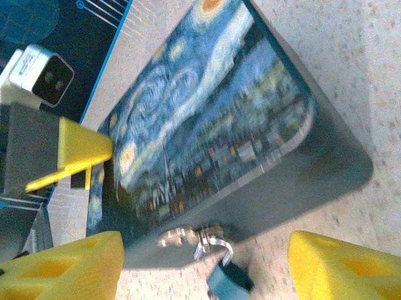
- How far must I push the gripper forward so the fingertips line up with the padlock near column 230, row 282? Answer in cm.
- Roughly 2.4 cm.
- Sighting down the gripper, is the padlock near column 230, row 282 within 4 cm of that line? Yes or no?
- no
